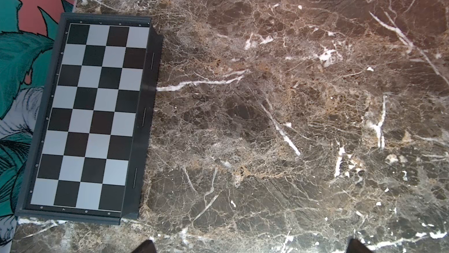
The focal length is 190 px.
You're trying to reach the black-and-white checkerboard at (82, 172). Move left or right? left
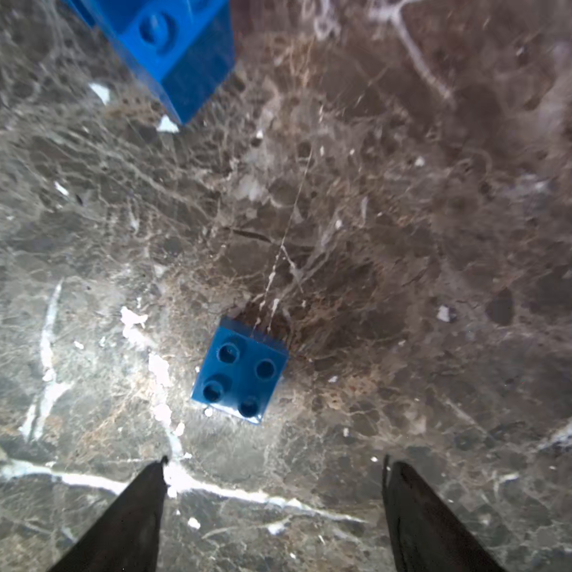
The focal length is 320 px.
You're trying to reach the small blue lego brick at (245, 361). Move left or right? left
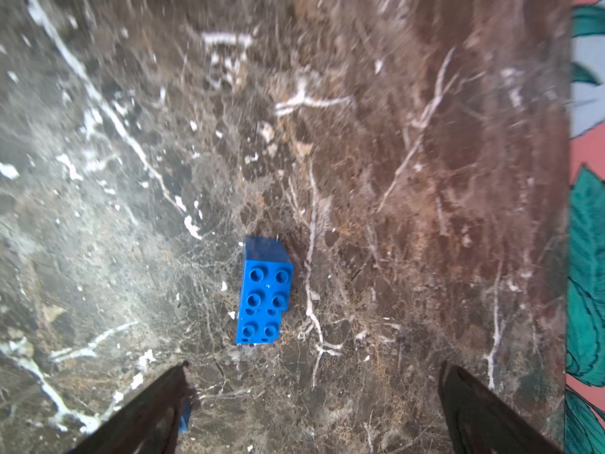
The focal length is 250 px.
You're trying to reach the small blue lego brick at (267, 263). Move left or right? left
